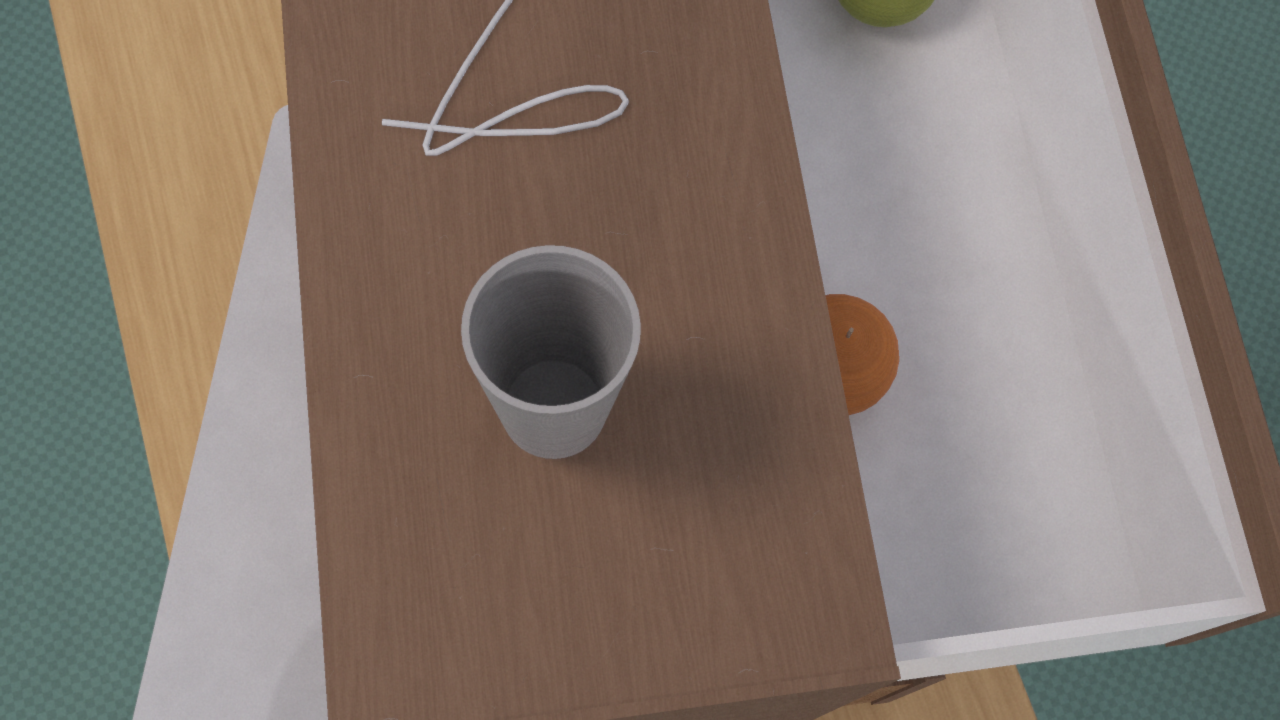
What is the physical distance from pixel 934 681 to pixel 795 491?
216 mm

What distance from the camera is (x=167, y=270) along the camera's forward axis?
3.310ft

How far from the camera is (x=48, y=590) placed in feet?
5.992

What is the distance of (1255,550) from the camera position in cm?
67.8

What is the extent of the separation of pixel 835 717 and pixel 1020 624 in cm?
18.9

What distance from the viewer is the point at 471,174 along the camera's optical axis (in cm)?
68.9

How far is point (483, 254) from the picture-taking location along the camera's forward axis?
67.5 cm

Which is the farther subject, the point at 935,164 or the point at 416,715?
the point at 935,164

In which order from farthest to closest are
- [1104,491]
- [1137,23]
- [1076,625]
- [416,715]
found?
[1104,491], [1137,23], [1076,625], [416,715]

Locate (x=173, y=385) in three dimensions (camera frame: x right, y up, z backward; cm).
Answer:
(-33.0, -1.8, -98.1)

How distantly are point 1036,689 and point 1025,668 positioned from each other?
30mm

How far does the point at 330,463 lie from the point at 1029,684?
4.705 ft

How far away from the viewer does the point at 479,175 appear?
0.689m

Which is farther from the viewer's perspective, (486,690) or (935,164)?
(935,164)

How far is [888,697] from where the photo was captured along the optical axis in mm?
875

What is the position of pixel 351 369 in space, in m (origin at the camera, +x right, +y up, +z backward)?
(-0.136, -0.004, -0.653)

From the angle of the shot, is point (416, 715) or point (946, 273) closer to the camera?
point (416, 715)

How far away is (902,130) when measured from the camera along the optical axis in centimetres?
88.6

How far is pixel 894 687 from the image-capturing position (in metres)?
0.824

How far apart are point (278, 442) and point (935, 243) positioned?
46.8 centimetres

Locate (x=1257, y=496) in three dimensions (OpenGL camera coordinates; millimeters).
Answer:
(298, -66, -670)

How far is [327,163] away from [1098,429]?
1.543 ft

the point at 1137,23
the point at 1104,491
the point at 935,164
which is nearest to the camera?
the point at 1137,23
